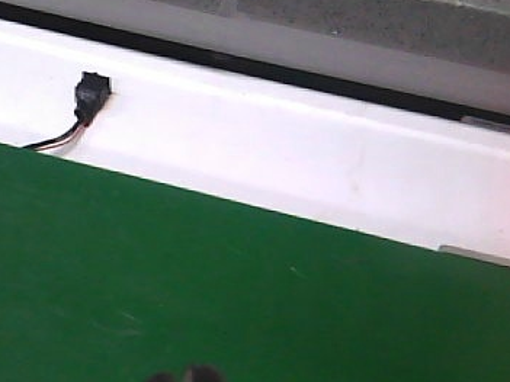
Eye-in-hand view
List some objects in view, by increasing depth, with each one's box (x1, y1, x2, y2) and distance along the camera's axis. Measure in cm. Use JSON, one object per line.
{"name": "black cable connector", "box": [25, 71, 112, 151], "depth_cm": 50.0}
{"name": "black plastic part", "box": [74, 71, 112, 125], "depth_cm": 50.0}

